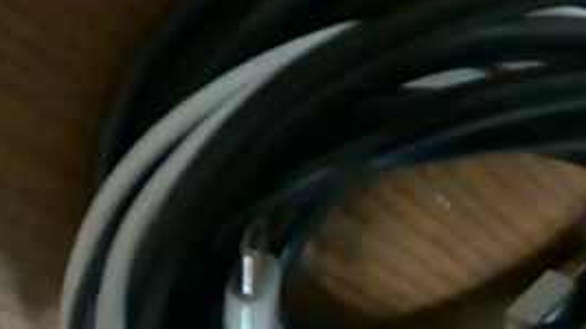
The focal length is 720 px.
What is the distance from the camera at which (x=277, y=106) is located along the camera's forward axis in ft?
0.261

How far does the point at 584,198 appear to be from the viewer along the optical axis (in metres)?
0.144

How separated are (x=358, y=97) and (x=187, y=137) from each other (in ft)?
0.066

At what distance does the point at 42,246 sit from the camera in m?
0.100

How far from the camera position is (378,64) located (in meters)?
0.082

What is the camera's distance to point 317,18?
0.093 m

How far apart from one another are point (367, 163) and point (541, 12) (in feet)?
0.093

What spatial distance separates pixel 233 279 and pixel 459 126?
31 mm

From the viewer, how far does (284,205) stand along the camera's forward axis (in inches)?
3.23

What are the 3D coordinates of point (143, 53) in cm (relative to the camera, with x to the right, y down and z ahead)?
(-2.0, -1.4, 9.1)

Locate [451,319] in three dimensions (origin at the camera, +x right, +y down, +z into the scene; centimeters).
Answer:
(3.0, 3.0, 14.5)

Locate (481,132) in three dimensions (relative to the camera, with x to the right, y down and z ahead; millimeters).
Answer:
(19, -3, 80)

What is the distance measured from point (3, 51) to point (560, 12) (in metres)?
0.067

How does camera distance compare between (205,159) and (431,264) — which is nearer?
(205,159)

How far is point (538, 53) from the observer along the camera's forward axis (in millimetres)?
86

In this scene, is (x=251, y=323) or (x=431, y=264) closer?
(x=251, y=323)

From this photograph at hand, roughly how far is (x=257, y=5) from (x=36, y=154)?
3.5 centimetres

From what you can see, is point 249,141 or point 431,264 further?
point 431,264

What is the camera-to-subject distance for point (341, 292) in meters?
0.129

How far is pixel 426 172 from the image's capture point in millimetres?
124

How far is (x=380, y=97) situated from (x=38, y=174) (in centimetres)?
4.7
